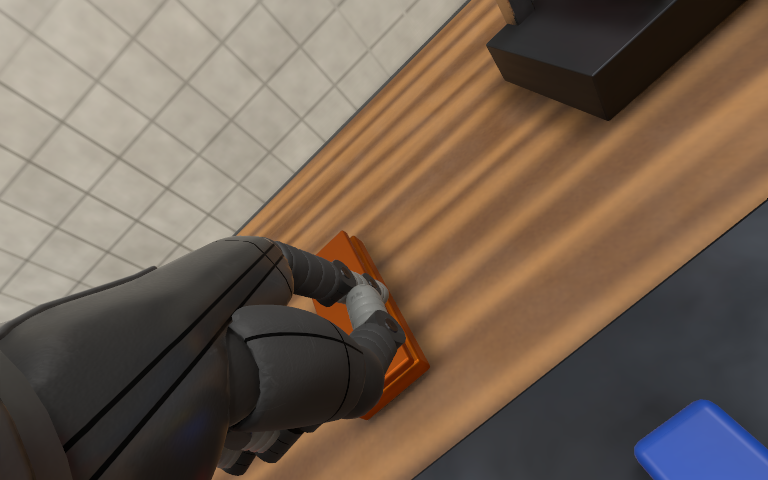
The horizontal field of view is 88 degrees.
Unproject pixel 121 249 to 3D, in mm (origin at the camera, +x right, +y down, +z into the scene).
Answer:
(-1724, 62, 2603)

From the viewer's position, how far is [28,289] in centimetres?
253.8

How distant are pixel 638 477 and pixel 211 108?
8.471ft

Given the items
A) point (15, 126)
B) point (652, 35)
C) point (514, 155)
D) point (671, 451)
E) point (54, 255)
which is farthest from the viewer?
point (54, 255)

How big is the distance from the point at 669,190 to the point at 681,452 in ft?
0.56

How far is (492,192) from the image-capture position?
1.195ft

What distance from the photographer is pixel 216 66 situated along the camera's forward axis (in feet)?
7.30

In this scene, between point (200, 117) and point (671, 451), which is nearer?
point (671, 451)

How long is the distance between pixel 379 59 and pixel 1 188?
7.471ft

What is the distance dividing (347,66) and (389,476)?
2.52 m

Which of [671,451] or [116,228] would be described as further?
[116,228]

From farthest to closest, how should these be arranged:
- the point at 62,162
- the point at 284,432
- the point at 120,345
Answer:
the point at 62,162 → the point at 284,432 → the point at 120,345

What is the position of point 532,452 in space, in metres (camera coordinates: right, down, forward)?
(0.084, 0.120, 0.224)

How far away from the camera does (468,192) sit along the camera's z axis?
1.258ft

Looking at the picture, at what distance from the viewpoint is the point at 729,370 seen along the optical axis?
0.628 ft

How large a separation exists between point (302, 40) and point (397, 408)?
2.42 metres

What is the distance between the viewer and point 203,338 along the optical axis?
0.214 ft

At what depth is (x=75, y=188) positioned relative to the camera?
231.6cm

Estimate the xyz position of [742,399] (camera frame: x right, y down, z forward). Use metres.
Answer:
(0.166, 0.074, 0.184)

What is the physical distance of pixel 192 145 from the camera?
7.895 ft

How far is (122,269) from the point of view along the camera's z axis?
267.9cm

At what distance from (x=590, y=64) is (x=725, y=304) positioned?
0.637ft

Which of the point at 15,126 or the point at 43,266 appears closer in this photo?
the point at 15,126
